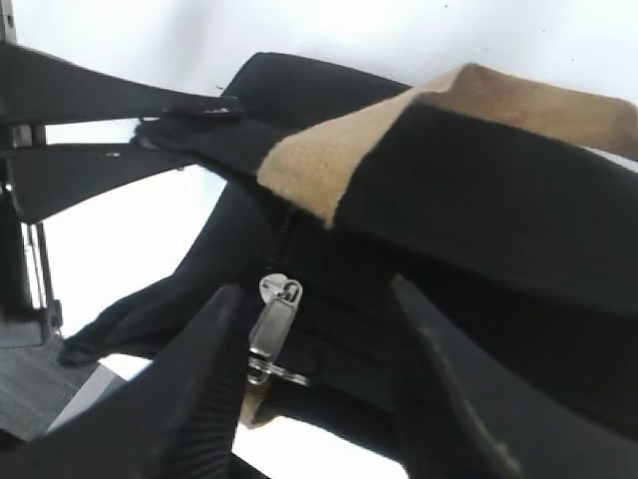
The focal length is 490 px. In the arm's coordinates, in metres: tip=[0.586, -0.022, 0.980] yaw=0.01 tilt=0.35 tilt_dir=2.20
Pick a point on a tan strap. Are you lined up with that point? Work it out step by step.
Tan strap: at (309, 169)
Where the gripper would land: (327, 304)
Offset right in the picture ≈ -0.006 m
Offset up in the picture ≈ 0.037 m
Picture right, in the arm's axes = (cos(yaw), sin(yaw)) = (cos(0.01), sin(0.01)) = (1.000, 0.010)
Picture up, in the arm's axes = (-sin(yaw), cos(yaw)) = (-0.010, 1.000)
Move = offset right × picture right + offset up × picture up = -0.006 × (1.000, 0.010) + 0.037 × (-0.010, 1.000) = (-0.006, 0.037) m
Target = tip + move = (0.586, -0.022) + (-0.006, 0.037) = (0.580, 0.015) m
Length of the move = √((-0.006)² + 0.037²) = 0.037 m
Lined up (within 0.02 m)? 0.037 ≥ 0.02, so no
